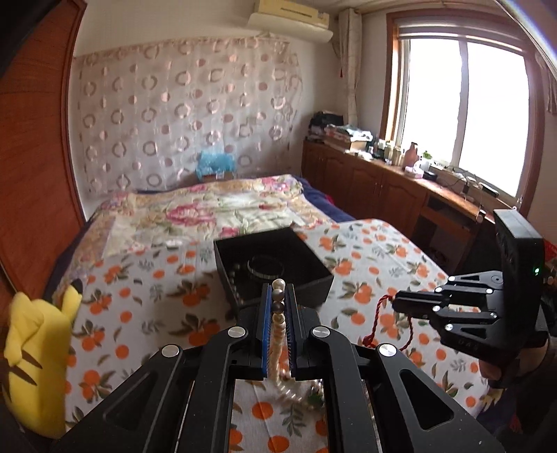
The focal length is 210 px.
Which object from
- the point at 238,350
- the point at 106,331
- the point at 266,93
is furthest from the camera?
the point at 266,93

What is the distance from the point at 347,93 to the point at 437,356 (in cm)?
232.4

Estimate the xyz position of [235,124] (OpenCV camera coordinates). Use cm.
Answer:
(-42.0, -109.4, 185.7)

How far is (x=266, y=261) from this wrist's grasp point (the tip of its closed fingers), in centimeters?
21.2

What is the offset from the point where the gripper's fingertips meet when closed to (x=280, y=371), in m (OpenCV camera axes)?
(0.003, 0.112, 0.070)

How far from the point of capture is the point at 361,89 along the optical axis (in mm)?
1727

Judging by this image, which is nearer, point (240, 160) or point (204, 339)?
point (204, 339)

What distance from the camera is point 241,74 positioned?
1.573 m

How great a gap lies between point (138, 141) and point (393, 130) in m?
2.410

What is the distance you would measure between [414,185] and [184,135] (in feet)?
6.378

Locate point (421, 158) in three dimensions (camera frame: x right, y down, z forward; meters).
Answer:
(1.125, -0.621, 1.322)

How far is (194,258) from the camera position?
1.146ft

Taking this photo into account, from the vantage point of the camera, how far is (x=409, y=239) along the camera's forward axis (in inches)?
50.39

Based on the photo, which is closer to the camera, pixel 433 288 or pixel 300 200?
pixel 433 288

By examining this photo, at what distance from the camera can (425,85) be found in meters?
1.199

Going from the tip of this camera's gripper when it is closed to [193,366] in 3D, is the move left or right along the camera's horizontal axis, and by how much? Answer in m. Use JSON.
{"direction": "left", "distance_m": 0.030}

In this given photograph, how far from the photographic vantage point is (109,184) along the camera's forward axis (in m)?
1.558

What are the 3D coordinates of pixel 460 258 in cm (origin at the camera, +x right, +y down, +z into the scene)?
(137.9, 16.3, 118.5)

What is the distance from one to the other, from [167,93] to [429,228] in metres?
2.456

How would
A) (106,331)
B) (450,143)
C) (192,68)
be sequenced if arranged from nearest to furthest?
(106,331), (450,143), (192,68)

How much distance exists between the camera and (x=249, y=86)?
1.674 m

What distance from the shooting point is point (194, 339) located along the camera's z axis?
225mm

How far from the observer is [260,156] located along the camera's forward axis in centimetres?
210.1

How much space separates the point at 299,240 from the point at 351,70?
223.4cm

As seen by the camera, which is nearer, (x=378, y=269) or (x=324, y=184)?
(x=378, y=269)

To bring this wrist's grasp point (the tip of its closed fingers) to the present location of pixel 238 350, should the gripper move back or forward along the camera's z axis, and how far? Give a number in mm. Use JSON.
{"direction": "back", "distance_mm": 60}

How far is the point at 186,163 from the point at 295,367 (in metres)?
2.140
